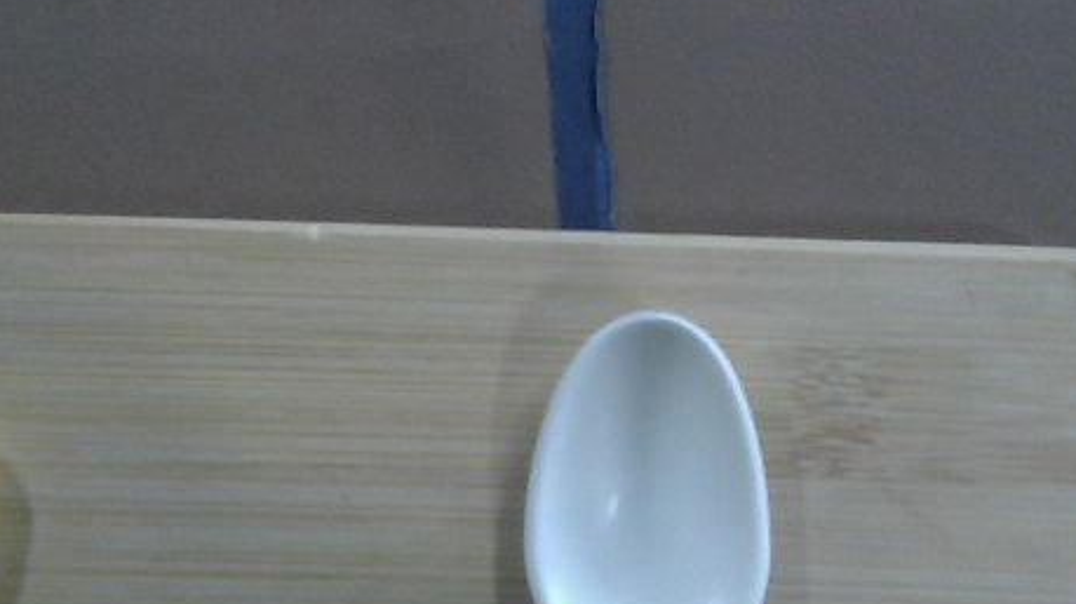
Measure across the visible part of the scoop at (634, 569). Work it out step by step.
Actual size ~ 3.3 cm
Endpoints: (527, 569), (769, 569)
Apparent size = 769 - 527 = 242 px
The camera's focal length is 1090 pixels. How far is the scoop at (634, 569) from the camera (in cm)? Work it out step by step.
Distance = focal length * actual size / apparent size = 1090 * 3.3 / 242 = 14.9 cm
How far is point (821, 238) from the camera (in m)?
0.176
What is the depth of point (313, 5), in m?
0.177
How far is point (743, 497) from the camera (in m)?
0.149
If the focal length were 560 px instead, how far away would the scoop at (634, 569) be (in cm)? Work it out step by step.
Distance = focal length * actual size / apparent size = 560 * 3.3 / 242 = 7.6 cm
